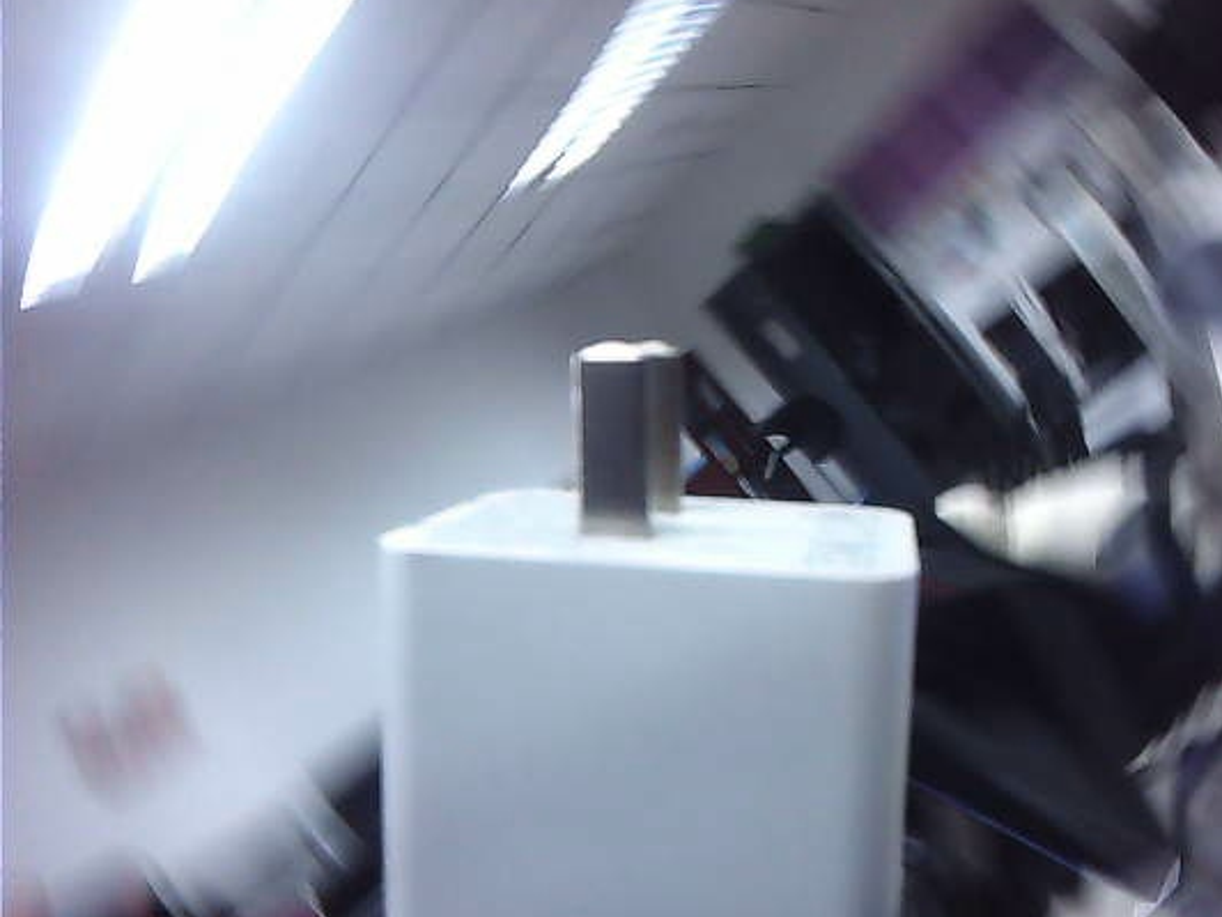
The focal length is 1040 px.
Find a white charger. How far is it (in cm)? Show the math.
Position in the image: (651, 773)
Endpoints: (391, 696), (908, 696)
Size in the image = 908 - 391 = 517 px
True size ~ 4.2 cm
Distance from the camera = focal length * true size / size in the image = 1040 * 4.2 / 517 = 8.4 cm
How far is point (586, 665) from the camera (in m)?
0.085
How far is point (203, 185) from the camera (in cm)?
279.4
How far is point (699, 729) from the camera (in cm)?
8.4
